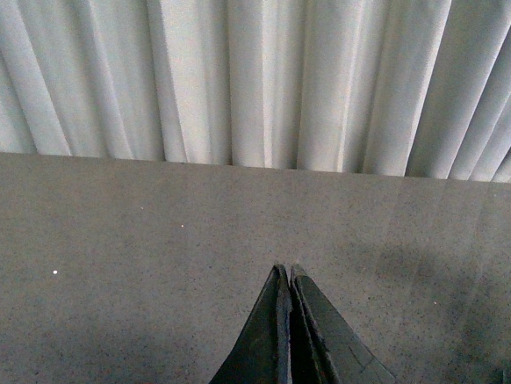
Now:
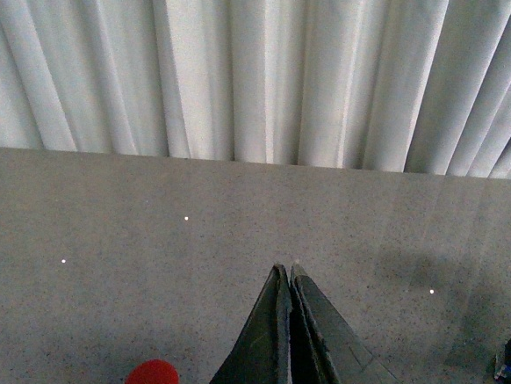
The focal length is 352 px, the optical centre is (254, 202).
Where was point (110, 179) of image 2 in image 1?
[104, 185]
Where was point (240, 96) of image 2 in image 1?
[237, 99]
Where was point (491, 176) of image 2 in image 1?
[494, 180]
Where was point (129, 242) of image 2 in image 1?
[123, 251]
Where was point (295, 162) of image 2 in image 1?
[294, 166]
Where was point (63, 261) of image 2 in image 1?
[55, 272]
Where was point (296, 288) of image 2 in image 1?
on the gripper
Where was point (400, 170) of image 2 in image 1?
[401, 175]
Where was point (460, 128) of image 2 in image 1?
[462, 132]
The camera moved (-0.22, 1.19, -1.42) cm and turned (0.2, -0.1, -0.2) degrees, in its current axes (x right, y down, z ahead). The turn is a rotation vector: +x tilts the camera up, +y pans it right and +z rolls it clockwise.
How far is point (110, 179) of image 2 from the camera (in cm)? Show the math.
Match in image 1: (104, 185)
Lens distortion: small
Without the rotation = (104, 185) rotated by (-0.2, 0.1, 0.2) degrees = (105, 186)
Shift in y = 186 - 179 = 7 px, too small to triangulate
Depth ~ 65.0 cm
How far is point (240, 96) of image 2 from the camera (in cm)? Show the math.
Match in image 1: (237, 99)
Lens distortion: small
Without the rotation = (237, 99) rotated by (-0.2, 0.1, 0.2) degrees = (238, 100)
Shift in y = 100 - 96 = 4 px, too small to triangulate
Depth ~ 62.3 cm
